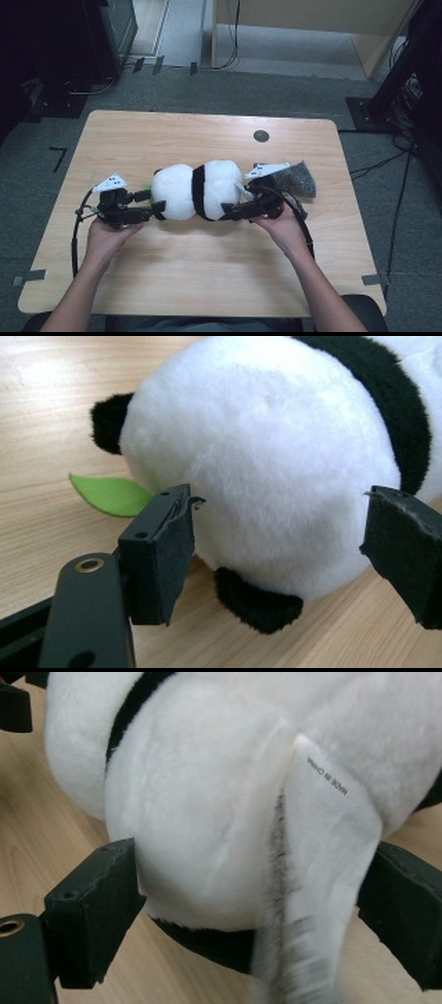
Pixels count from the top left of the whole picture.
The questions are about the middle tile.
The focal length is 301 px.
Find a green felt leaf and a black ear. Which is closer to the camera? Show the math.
Green felt leaf: pixel (110, 494), depth ~ 17.4 cm
Black ear: pixel (257, 606), depth ~ 13.6 cm
Comparison: 13.6 < 17.4
Closer: black ear
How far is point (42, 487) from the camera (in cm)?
16.9
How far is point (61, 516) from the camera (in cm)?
16.3
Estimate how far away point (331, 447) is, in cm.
12.6
